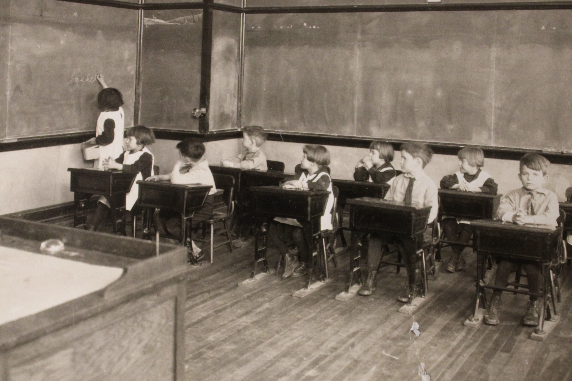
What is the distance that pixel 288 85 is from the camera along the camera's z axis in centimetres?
829

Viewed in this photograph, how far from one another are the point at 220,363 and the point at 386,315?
1.37 m

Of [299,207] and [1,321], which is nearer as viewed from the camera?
[1,321]

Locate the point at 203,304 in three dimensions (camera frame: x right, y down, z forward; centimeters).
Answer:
(-55, 77, 491)

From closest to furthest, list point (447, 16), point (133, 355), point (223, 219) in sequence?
point (133, 355), point (223, 219), point (447, 16)

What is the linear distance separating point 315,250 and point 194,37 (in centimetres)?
343

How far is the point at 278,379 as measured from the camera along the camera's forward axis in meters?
3.72

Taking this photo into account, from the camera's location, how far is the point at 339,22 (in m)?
7.93

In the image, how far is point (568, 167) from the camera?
23.0 ft

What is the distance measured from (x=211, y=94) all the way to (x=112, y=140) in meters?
1.56

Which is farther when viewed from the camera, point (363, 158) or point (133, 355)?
point (363, 158)

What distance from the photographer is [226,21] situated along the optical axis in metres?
8.15

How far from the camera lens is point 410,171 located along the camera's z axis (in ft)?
17.3

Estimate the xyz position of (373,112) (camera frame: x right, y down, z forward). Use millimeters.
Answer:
(942, -833, 7847)

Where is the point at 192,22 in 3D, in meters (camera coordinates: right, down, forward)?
(-1.00, -1.81, 7.87)

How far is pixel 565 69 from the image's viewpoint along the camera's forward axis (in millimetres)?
6931

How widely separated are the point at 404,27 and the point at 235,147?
2.36m

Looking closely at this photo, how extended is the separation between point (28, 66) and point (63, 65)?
1.48ft

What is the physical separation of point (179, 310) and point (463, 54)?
5.72 meters

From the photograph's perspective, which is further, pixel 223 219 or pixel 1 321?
pixel 223 219

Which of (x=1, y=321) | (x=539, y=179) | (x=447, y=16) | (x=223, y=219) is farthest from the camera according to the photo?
(x=447, y=16)

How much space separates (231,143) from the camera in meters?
8.43

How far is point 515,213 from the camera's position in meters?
4.65
